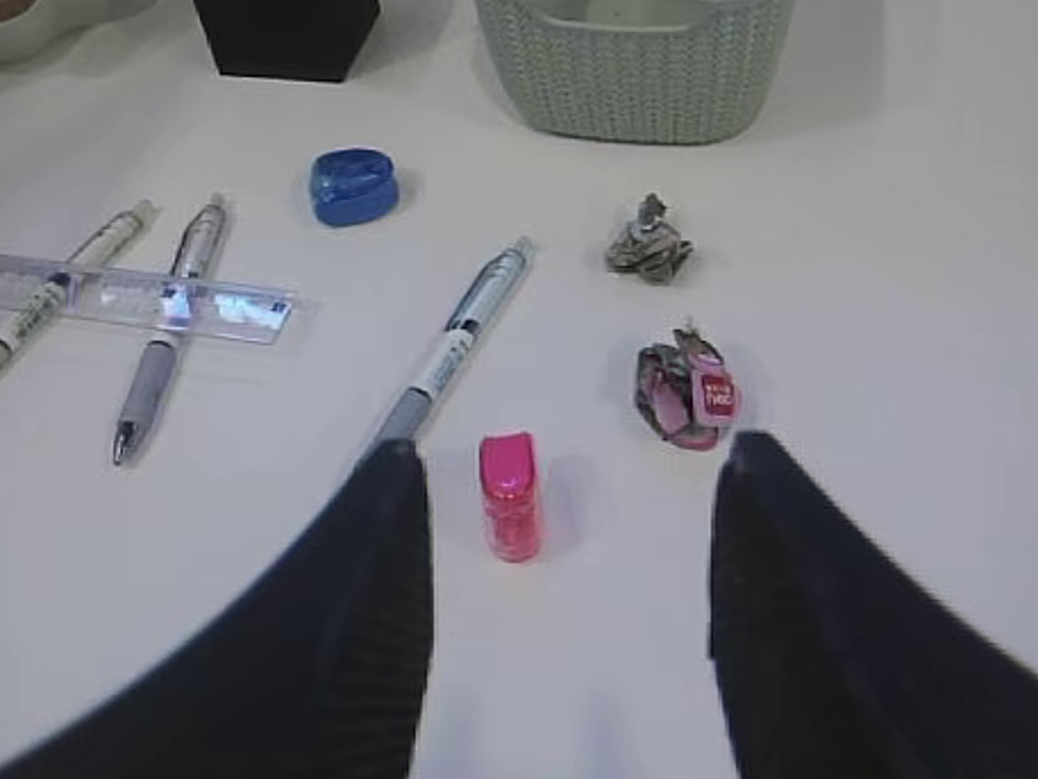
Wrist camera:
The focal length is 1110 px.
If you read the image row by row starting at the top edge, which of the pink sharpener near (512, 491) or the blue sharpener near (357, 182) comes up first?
The blue sharpener
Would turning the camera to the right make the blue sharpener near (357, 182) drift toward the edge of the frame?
Yes
